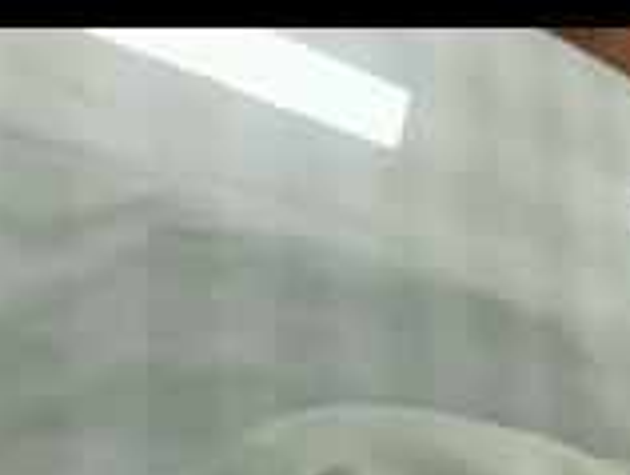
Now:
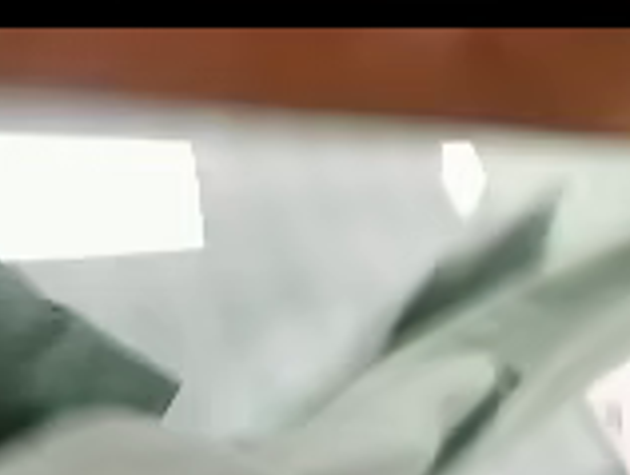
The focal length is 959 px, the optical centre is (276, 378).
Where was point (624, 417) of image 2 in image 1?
out of view
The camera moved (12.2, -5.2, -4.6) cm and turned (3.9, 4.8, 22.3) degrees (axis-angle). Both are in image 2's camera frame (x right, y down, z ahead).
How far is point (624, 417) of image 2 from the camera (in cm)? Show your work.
Match in image 1: out of view, so can't triangulate
Depth by eye ~ 99.7 cm
